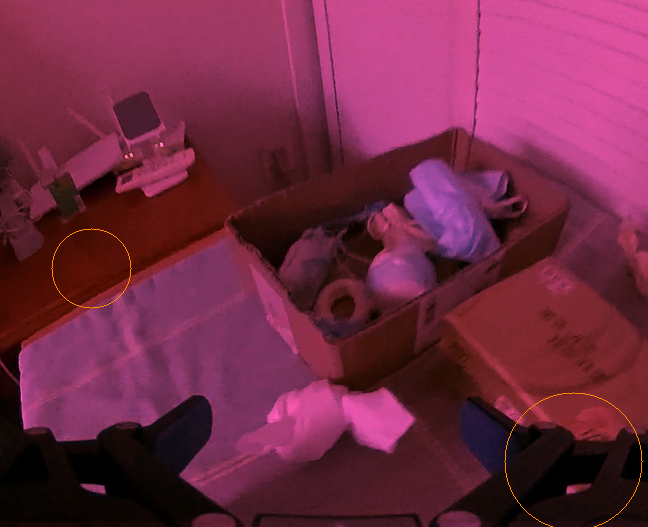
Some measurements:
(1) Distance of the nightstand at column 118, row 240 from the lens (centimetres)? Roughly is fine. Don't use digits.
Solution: Fifty-two centimetres.
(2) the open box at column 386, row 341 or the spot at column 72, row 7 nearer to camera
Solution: The open box at column 386, row 341.
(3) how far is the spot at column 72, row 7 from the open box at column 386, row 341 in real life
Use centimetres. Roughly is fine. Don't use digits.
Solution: Eighty centimetres.
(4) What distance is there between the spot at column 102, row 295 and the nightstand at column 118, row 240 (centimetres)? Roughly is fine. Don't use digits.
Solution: Nineteen centimetres.
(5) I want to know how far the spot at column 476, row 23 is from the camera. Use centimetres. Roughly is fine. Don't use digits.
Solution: Forty-two centimetres.
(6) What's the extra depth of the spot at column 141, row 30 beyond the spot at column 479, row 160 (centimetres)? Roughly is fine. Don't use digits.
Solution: Thirty-one centimetres.
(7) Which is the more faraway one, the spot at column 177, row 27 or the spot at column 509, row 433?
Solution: The spot at column 177, row 27.
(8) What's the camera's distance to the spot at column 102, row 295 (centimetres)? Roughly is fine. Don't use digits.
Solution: Thirty-six centimetres.
